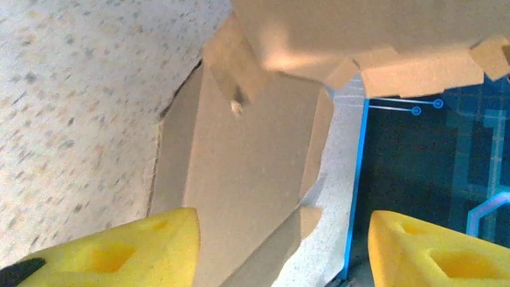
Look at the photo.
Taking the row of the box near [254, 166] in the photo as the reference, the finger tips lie below it.
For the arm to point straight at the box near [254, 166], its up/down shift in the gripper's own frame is 0.135 meters down.
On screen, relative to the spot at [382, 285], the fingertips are higher.
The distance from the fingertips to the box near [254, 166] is 0.245 meters.
